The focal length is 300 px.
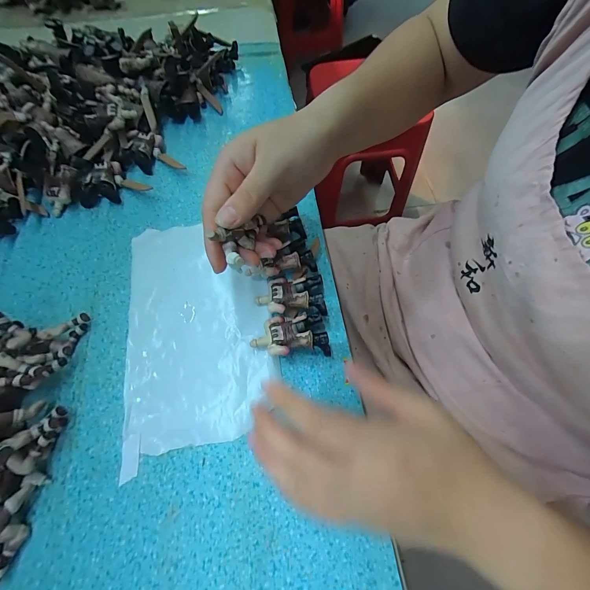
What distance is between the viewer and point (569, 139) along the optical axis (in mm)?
179

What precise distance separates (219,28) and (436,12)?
14.99 inches

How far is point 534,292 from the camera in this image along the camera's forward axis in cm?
19.6

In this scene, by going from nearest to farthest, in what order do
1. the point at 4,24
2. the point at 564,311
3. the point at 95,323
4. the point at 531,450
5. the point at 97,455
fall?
the point at 564,311 → the point at 97,455 → the point at 95,323 → the point at 531,450 → the point at 4,24

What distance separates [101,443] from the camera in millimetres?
213

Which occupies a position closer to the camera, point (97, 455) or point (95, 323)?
point (97, 455)

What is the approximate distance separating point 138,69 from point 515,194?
0.39 metres

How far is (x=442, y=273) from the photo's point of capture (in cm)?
34.8

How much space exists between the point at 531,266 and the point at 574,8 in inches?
6.19

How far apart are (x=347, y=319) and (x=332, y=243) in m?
0.12

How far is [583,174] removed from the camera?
17.7cm

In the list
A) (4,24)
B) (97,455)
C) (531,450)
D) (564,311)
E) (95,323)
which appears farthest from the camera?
(4,24)

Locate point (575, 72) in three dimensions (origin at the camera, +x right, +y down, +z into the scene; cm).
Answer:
(16.9, -13.5, 18.0)

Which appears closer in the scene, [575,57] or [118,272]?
[575,57]

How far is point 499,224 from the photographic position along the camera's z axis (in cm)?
22.0

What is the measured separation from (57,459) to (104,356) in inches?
2.88

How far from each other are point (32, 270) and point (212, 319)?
17.4cm

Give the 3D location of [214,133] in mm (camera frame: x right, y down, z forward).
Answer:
(-94, -189, 347)

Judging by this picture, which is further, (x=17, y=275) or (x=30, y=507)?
(x=17, y=275)

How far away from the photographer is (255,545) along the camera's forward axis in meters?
0.19

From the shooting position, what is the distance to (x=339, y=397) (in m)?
0.23

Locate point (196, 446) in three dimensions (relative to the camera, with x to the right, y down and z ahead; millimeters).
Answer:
(-71, 108, 213)

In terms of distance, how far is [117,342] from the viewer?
244mm
